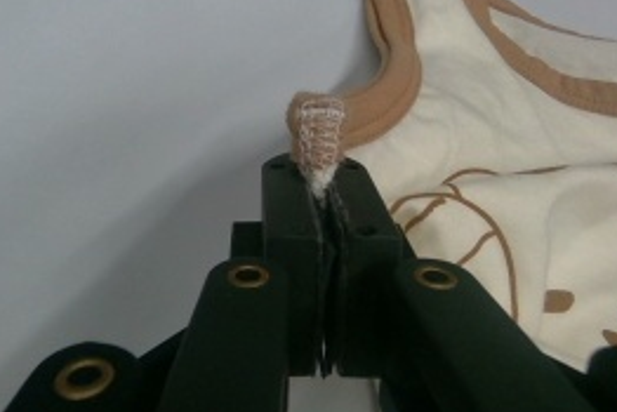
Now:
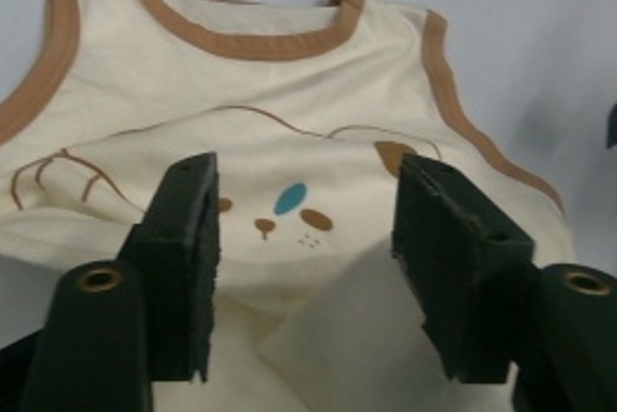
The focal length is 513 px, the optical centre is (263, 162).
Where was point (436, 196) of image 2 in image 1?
on the gripper
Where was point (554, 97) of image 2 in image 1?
out of view
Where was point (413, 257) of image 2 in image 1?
on the gripper
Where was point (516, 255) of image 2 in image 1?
on the gripper
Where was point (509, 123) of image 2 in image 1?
out of view
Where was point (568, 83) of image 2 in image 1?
out of view
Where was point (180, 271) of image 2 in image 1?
on the gripper
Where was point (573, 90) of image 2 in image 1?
out of view
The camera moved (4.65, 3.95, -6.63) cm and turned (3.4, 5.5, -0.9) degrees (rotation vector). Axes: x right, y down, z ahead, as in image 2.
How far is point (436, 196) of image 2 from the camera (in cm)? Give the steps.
Match in image 1: it moves with the camera, so can't triangulate
Estimated depth ≈ 8.7 cm
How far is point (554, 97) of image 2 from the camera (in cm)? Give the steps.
Match in image 1: out of view, so can't triangulate
Estimated depth ≈ 29.4 cm
